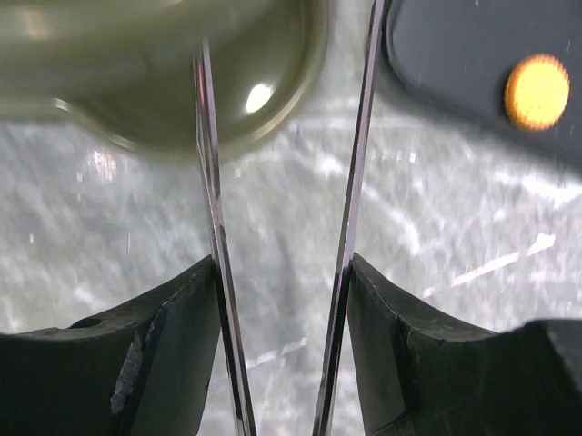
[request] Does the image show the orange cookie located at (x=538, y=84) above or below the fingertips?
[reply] above
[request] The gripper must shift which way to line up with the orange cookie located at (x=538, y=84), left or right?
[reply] right
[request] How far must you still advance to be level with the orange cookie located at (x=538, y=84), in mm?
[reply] around 149 millimetres
